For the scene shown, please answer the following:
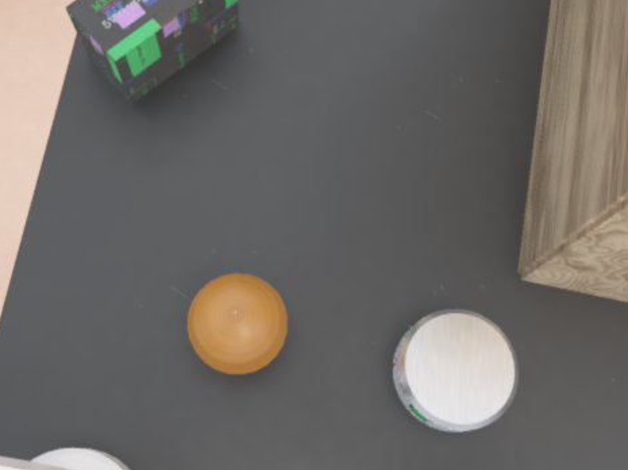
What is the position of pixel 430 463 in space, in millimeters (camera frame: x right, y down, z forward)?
(83, 165, 558)

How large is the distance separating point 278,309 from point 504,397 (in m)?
0.168

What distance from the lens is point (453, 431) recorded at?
556 mm

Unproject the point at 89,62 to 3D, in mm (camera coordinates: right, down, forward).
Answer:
(-190, -146, 632)

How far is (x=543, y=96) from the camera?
63.3 centimetres

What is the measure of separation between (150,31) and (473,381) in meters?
0.346

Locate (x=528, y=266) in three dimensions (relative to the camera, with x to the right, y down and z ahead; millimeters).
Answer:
(161, 24, 581)

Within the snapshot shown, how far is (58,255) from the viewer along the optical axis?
585mm

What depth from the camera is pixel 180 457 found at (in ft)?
1.802

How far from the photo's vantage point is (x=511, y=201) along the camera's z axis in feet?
2.028

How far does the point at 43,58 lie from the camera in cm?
150.1

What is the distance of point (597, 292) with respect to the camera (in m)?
0.592

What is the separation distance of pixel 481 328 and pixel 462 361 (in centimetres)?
2.8

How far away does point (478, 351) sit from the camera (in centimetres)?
54.8

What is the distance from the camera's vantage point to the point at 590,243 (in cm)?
49.4
